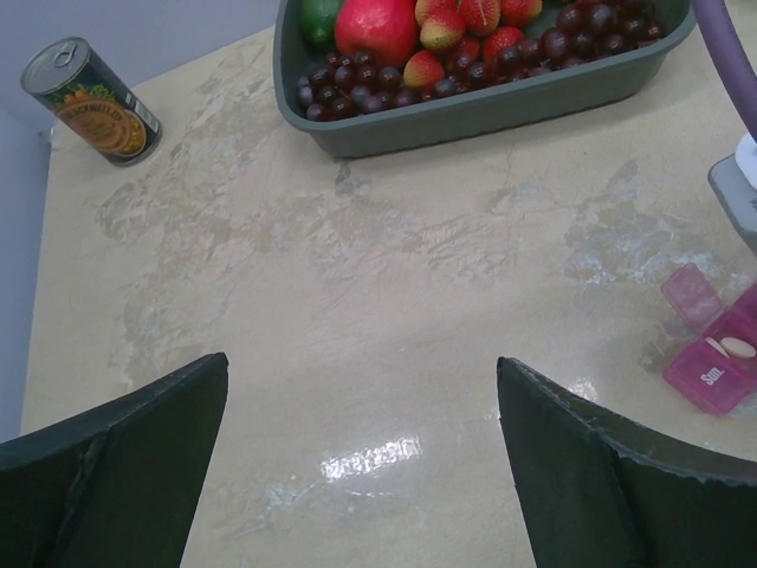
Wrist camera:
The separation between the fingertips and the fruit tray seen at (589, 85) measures 32.7 centimeters.
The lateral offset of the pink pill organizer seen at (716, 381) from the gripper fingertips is 20.5 centimeters right.
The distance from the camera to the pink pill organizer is 27.2 centimeters.
